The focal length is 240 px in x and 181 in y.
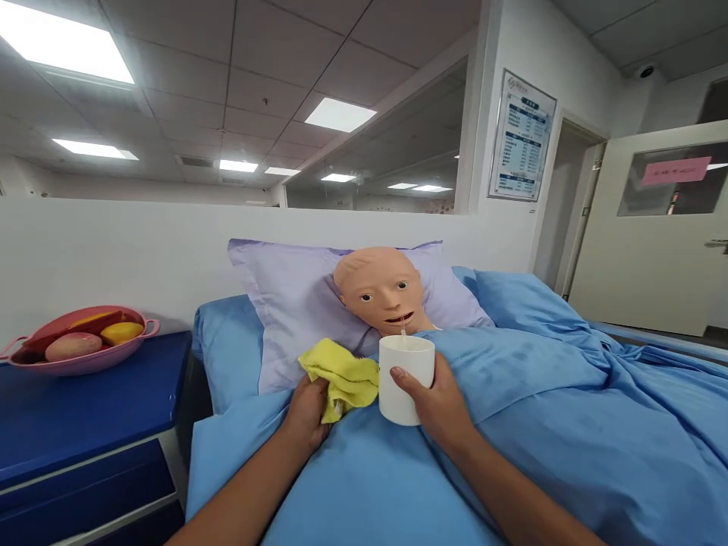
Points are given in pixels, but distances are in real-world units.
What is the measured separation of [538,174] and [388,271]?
1789mm

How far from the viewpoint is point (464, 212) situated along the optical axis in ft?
4.610

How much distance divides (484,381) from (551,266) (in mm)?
3040

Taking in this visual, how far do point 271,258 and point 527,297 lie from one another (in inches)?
26.29

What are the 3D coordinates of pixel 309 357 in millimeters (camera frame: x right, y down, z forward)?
(-88, 176, 367)

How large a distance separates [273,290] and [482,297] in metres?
0.598

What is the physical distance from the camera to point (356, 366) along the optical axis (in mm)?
349

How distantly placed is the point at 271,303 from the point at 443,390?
341 mm

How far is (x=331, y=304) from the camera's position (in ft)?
1.518

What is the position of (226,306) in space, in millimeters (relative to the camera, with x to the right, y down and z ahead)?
(-306, 99, 504)

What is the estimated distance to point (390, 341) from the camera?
30.8 centimetres

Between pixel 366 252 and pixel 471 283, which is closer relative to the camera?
pixel 366 252

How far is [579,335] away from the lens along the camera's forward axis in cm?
55.6

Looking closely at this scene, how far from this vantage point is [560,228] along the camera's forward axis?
2.622 meters

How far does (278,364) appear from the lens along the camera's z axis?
398 mm

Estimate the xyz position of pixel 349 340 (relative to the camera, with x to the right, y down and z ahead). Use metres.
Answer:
(-0.029, 0.166, 0.437)

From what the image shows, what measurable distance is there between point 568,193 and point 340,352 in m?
2.983

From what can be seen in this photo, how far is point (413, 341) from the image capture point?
1.018 ft

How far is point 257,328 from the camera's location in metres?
0.462
